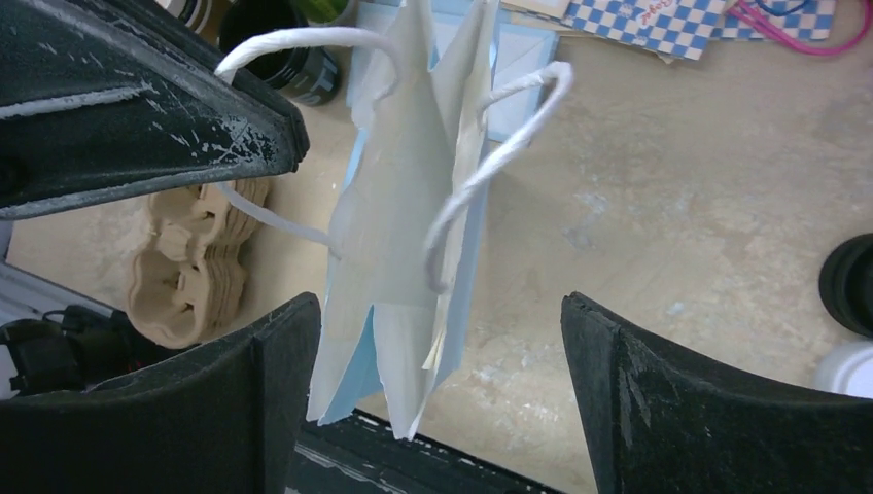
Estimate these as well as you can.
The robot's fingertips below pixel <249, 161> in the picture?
Yes.
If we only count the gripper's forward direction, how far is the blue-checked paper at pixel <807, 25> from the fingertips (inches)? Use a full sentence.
Along the gripper's pointing direction, the blue-checked paper at pixel <807, 25> lies ahead of the fingertips by 12.4 in.
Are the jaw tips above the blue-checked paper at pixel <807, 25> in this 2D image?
No.
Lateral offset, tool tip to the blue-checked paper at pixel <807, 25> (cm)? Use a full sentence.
For the fingers to line up with the blue-checked paper at pixel <807, 25>, the hand should shift 31.7 cm to the right.
